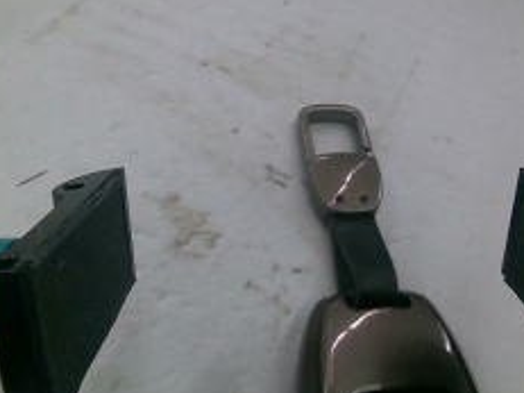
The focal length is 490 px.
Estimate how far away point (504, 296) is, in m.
0.14
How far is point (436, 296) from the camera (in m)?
0.14
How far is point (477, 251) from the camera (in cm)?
14.4
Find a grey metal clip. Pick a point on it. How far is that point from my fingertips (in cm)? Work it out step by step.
Where the fingertips would meet: at (316, 223), depth ≈ 11.4 cm
Grey metal clip: at (343, 171), depth ≈ 14.4 cm
Ahead = object depth - fingertip depth = 14.4 - 11.4 = 3.0 cm
Right of the fingertips ≈ 1.1 cm
Down from the fingertips ≈ -1.3 cm
Distance = sqrt(ahead^2 + right^2 + down^2) = sqrt(3.0^2 + 1.1^2 + (-1.3)^2) = 3.4 cm
